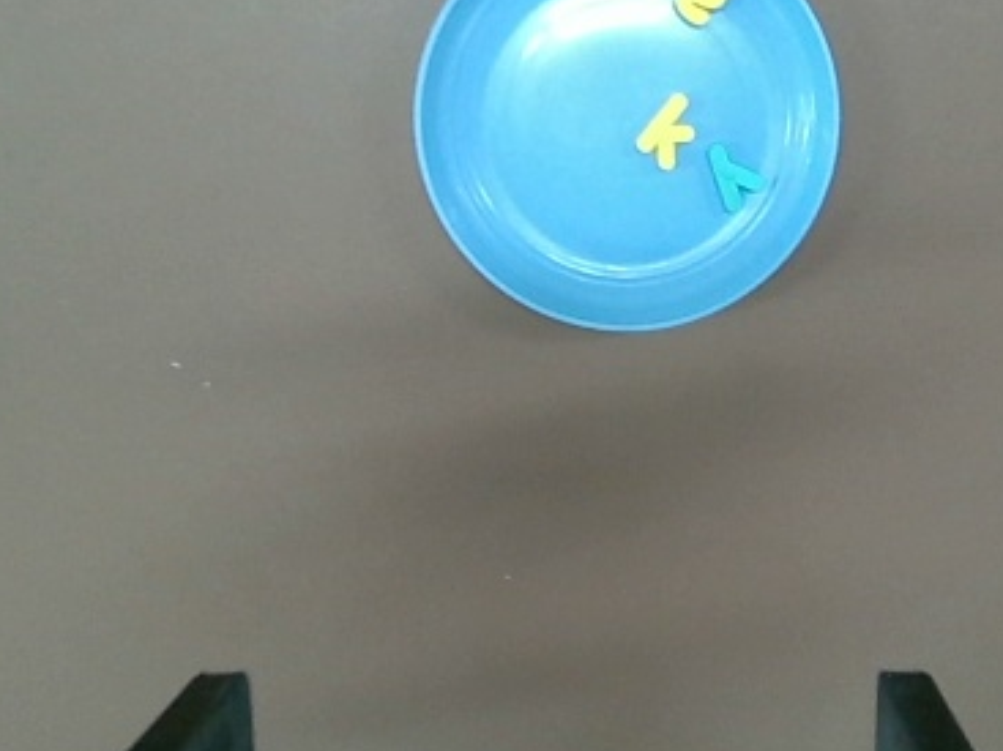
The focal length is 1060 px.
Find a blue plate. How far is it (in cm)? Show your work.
Location: (629, 99)
Endpoints: (416, 117), (837, 117)
Apparent size = 837 − 416 = 421 px
Actual size ≈ 19.5 cm
Distance from the camera = focal length × actual size / apparent size = 1060 × 19.5 / 421 = 49.1 cm
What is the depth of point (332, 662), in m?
0.57
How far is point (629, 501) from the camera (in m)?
0.56
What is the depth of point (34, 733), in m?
0.57
